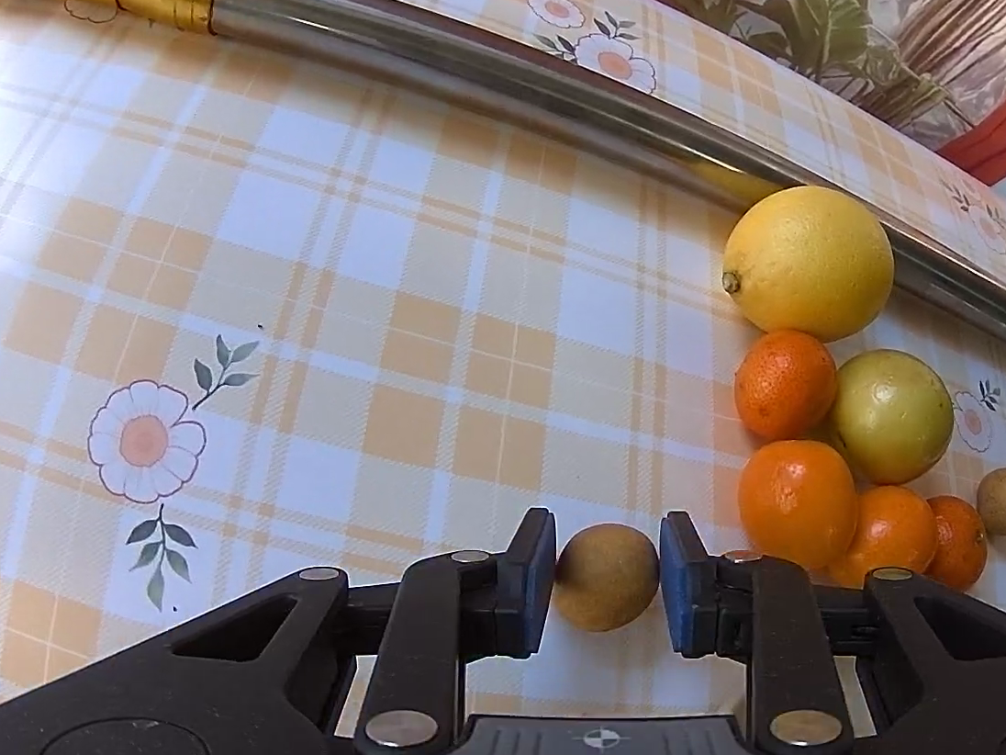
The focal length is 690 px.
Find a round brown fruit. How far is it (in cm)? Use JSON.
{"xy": [605, 576], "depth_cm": 13.4}
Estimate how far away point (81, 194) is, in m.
0.15
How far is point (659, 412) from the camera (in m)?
0.21
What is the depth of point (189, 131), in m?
0.17
